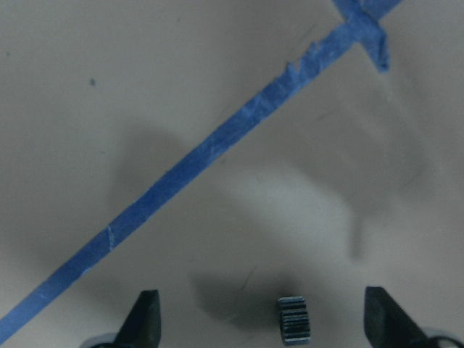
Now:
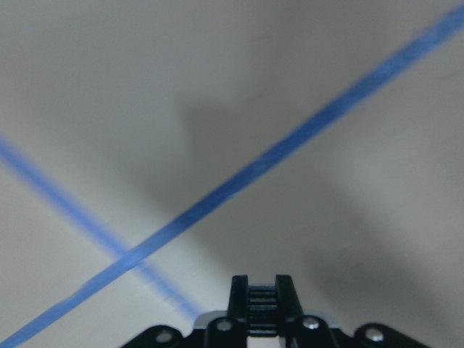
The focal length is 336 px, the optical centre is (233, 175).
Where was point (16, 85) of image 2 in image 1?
out of view
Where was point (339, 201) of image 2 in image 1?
[279, 242]
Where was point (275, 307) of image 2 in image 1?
on the gripper
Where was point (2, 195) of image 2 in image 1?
out of view
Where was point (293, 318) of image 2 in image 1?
on the gripper
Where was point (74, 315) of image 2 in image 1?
out of view
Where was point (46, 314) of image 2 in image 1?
out of view
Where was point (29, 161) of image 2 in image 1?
out of view
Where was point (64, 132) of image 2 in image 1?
out of view
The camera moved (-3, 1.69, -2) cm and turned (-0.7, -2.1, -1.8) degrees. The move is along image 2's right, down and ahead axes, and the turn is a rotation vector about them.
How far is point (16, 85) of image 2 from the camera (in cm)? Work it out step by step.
Same point in image 1: out of view, so can't triangulate
Estimated depth ≈ 15.6 cm
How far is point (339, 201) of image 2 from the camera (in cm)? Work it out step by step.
Same point in image 1: (279, 242)
Lens distortion: small
Without the rotation = (279, 242) rotated by (0.7, 2.1, 1.8) degrees = (289, 240)
Disparity in x = 289 - 339 = -50 px
Pixels from centre = 289 - 233 = 56 px
Depth = (focal length * move right - pixels from centre * move ahead) / disparity = (336 * (-3) - 56 * (-2)) / (-50) = (-1008 - (-112)) / (-50) = -896 / (-50) = 17.9 cm
